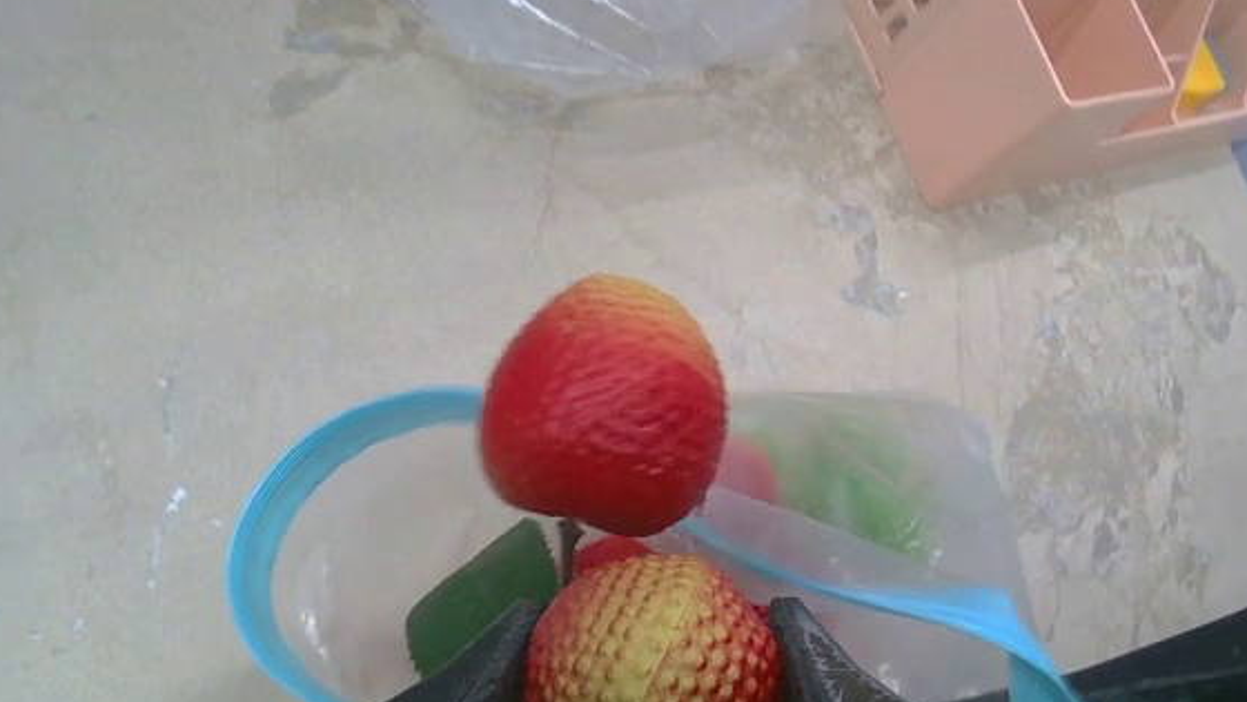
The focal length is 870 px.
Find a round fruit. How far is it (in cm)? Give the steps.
Location: (604, 397)
Edge pixels: (578, 517), (640, 284)
Span in pixels = √((640 - 578)² + (517 - 284)²) = 241 px
True span ≈ 3.9 cm
Depth = focal length · true span / span in pixels = 870 · 3.9 / 241 = 14.1 cm
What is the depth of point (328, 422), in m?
0.272
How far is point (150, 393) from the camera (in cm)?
26.0
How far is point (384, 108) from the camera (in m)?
0.316
